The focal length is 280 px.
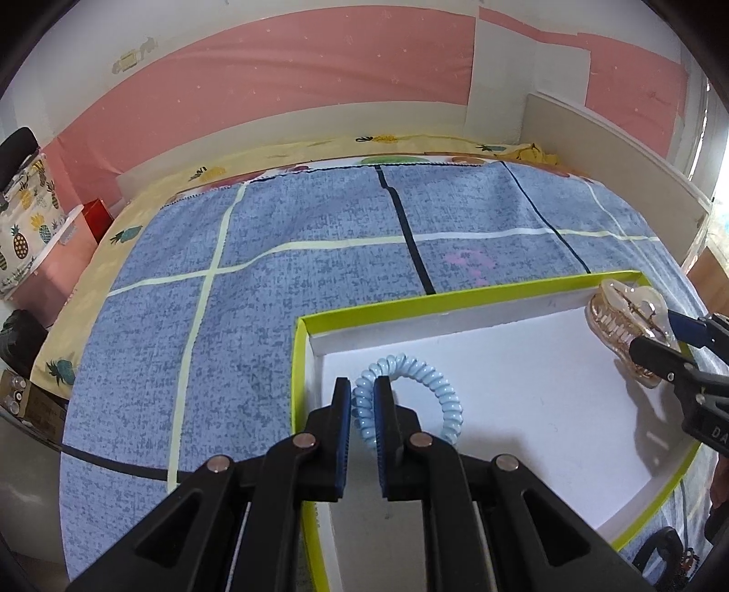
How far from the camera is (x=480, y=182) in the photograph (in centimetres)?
25.7

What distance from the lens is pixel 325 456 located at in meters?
0.071

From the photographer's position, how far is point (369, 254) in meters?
0.200

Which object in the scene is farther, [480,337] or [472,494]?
[480,337]

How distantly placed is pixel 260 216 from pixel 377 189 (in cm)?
11.6

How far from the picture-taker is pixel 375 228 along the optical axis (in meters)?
0.215

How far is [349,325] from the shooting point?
137 millimetres

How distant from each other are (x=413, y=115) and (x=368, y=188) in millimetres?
1036

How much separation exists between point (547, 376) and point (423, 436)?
0.108m

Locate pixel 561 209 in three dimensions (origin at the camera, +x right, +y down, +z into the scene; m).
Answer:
(0.236, -0.122, 0.252)

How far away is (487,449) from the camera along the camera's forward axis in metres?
0.114

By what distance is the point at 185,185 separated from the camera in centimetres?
91.6

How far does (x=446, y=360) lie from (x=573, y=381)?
8.6 cm

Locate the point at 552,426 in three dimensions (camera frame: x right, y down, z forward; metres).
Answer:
(0.104, 0.062, 0.116)

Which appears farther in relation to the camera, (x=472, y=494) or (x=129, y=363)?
(x=129, y=363)

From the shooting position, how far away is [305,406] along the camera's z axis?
112 mm

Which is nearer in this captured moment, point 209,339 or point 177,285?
point 209,339
